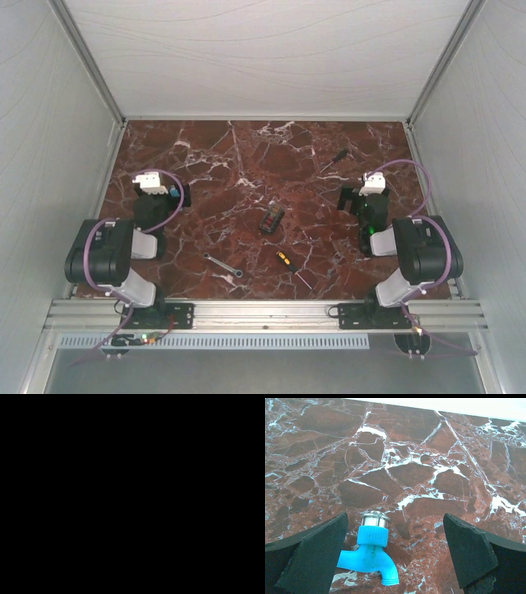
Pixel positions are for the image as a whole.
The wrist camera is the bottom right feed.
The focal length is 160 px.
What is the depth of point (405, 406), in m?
0.421
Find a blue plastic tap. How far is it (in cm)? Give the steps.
Location: (370, 549)
Edges: (368, 572), (389, 518)
Apparent span = sqrt((389 - 368)^2 + (572 - 518)^2) = 58 px
Real span: about 6.6 cm
Depth = focal length * real span / apparent span = 160 * 6.6 / 58 = 18.2 cm
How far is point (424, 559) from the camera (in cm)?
21.2
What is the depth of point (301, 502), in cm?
23.0
